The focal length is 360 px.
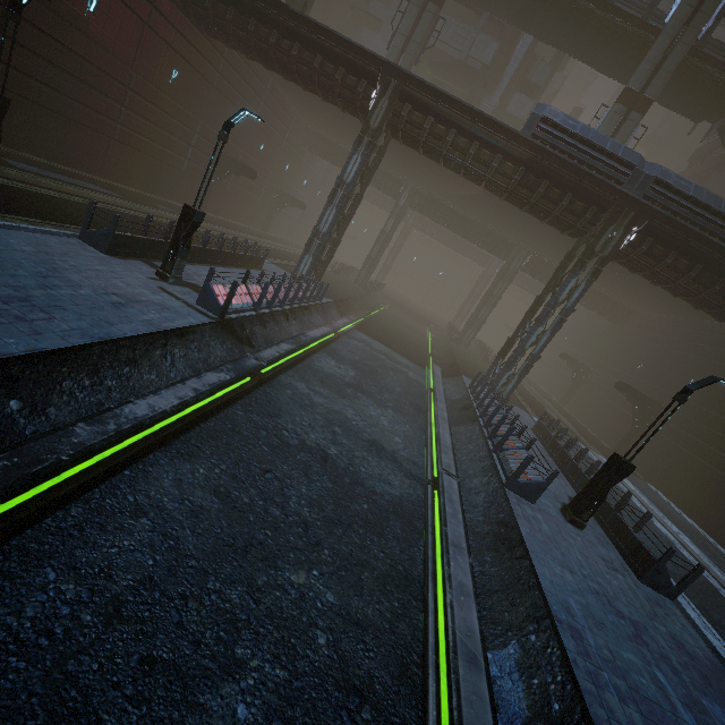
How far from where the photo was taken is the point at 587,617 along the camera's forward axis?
7168 mm

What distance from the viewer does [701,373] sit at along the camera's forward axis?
84.3ft

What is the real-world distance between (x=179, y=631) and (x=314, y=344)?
42.6 feet

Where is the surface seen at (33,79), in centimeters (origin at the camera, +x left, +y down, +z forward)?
(1465, -1258, 1614)

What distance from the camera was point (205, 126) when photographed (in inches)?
1026

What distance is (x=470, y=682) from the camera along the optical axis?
5.05m

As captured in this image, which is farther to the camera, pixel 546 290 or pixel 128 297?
pixel 546 290

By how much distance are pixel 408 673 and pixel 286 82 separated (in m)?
36.4

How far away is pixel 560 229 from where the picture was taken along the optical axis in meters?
20.3

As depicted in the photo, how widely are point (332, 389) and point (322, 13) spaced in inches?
2337

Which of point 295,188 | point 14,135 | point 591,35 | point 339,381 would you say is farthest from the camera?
point 295,188

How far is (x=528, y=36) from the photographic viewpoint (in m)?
37.5

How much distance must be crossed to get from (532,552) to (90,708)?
27.0 ft

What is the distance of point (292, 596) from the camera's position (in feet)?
18.6

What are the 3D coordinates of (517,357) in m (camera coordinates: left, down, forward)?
(-8.79, -0.29, 20.61)

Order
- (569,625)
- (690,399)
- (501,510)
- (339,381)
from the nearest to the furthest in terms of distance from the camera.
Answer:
(569,625) → (501,510) → (339,381) → (690,399)

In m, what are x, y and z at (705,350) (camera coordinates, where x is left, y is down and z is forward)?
(-24.78, -0.86, 26.22)

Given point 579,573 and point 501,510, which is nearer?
point 579,573

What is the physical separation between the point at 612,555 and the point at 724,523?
1498 centimetres

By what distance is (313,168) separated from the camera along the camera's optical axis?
45.1 metres

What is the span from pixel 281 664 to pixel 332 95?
2423cm

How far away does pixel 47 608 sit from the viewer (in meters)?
4.05

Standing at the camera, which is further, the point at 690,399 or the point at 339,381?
the point at 690,399
